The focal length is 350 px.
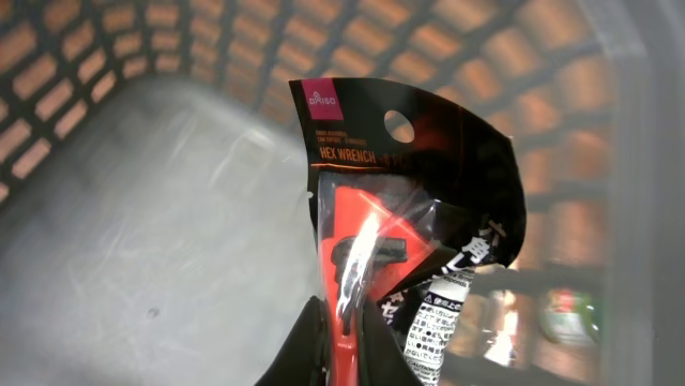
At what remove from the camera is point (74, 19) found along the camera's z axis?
20.8cm

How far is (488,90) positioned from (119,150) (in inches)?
10.80

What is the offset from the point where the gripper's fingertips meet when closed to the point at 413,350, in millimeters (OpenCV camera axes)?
(22, 13, 8)

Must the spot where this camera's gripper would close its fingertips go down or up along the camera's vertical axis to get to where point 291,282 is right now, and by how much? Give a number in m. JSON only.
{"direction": "down", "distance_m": 0.041}

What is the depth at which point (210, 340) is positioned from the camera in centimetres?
25.8

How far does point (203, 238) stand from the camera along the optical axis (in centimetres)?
27.7

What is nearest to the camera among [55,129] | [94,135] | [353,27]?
[353,27]

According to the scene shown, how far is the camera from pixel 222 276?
274 millimetres

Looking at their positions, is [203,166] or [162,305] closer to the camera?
[162,305]

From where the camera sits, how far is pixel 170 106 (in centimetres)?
29.7

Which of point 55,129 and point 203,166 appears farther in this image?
point 203,166

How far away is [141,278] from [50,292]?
5.4cm

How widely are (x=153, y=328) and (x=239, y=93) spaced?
19.5 centimetres

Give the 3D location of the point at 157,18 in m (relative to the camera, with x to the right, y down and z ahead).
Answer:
(-0.132, -0.125, 0.245)

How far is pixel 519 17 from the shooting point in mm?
172

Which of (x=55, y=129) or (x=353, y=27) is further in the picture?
(x=55, y=129)

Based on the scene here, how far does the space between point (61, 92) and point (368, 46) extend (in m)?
0.203

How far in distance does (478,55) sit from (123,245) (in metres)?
0.273

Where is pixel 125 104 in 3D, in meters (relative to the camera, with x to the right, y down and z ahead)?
(-0.179, -0.073, 0.283)

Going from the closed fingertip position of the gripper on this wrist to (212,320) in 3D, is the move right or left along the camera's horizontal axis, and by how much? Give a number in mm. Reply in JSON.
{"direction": "left", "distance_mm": 98}

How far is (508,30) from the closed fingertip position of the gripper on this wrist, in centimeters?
16.9

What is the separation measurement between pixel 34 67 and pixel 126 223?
11.4 cm

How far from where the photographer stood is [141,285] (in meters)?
0.252

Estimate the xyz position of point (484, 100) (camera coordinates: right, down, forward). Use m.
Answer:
(0.089, -0.059, 0.217)

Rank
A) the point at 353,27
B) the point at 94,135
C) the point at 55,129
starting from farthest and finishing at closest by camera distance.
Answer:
the point at 94,135 → the point at 55,129 → the point at 353,27

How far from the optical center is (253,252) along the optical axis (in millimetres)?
288

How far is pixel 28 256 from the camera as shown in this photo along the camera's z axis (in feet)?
0.763
